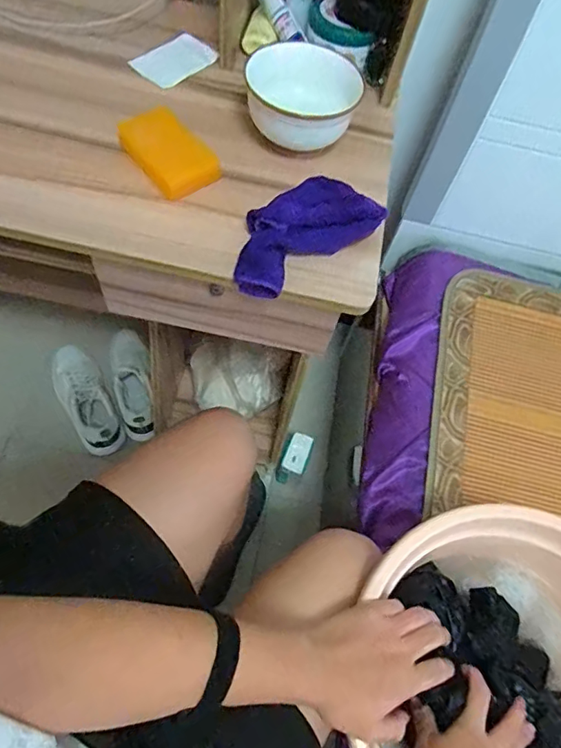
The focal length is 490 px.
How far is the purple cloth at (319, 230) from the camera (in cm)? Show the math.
Edge pixels: (237, 288), (371, 199)
Real size ≈ 16.1 cm
Size in the image = √((371 − 237)² + (288 − 199)²) = 161 px
Distance = focal length × real size ÷ size in the image = 490 × 16.1 ÷ 161 = 49.0 cm
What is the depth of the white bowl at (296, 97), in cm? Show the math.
Edge pixels: (246, 93), (363, 93)
Real size ≈ 13.3 cm
Size in the image = 363 − 246 = 117 px
Distance = focal length × real size ÷ size in the image = 490 × 13.3 ÷ 117 = 55.7 cm
